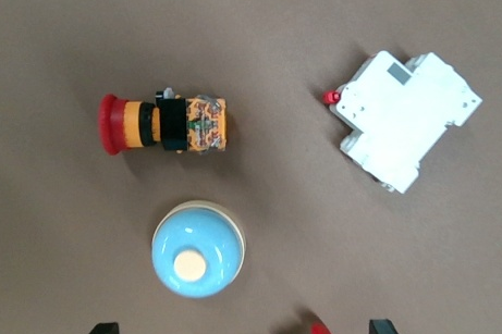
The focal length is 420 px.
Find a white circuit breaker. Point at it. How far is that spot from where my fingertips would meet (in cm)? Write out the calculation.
Where the fingertips would meet: at (244, 328), depth: about 16.4 cm
White circuit breaker: at (396, 107), depth: about 24.9 cm
Forward = object depth - fingertip depth = 24.9 - 16.4 = 8.5 cm
Right of the fingertips: about 8.4 cm
Down from the fingertips: about -10.0 cm
Straight-line distance = sqrt(forward^2 + right^2 + down^2) = sqrt(8.5^2 + 8.4^2 + (-10.0)^2) = 15.6 cm
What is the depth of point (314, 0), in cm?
27.3
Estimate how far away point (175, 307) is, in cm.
30.7
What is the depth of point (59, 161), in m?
0.291
